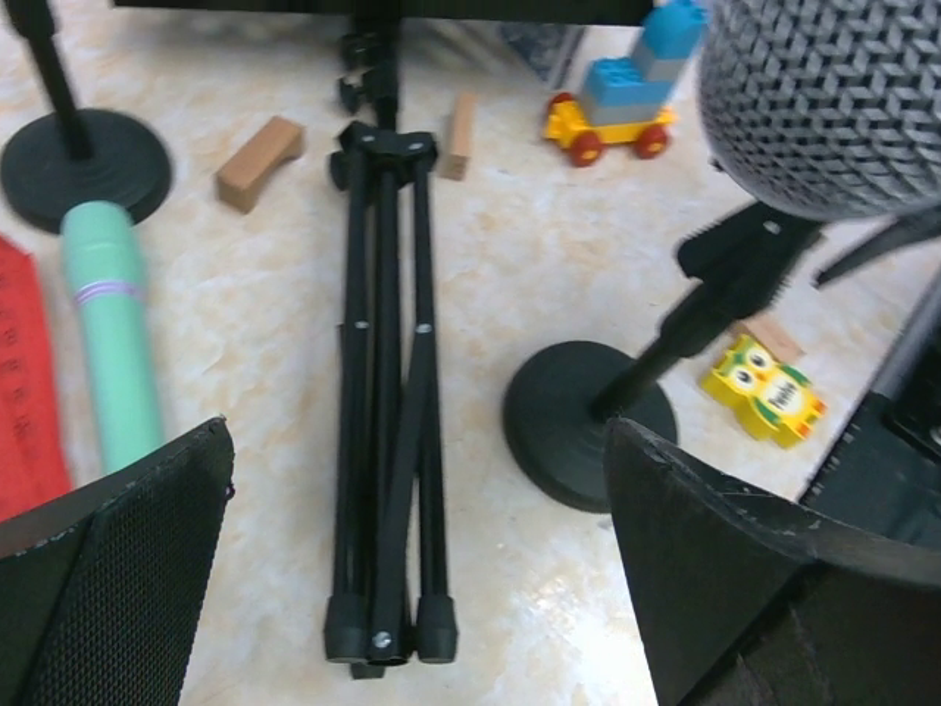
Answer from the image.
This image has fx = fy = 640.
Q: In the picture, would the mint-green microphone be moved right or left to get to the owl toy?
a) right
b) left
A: a
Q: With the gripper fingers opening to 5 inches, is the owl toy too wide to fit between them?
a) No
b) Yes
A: a
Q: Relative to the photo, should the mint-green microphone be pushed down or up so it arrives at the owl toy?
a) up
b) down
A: b
